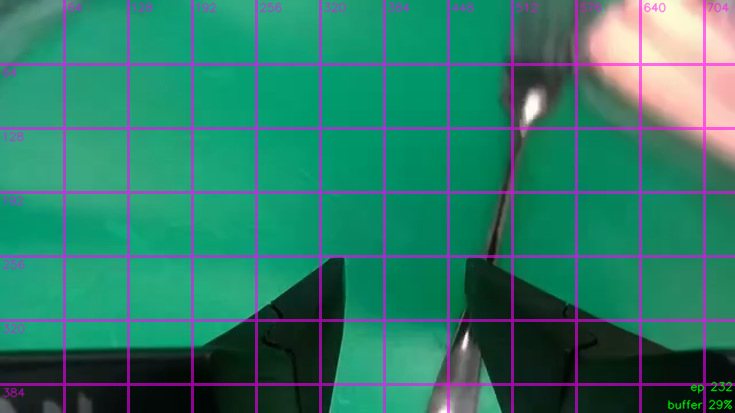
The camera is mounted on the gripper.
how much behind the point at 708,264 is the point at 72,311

3.7 inches

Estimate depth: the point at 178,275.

8.1 inches

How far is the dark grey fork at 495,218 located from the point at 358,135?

3.0 inches

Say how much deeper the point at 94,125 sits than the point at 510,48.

3.0 inches

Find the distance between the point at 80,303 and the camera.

8.9 inches

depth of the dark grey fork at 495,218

6.3 inches

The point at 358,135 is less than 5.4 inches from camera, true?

no

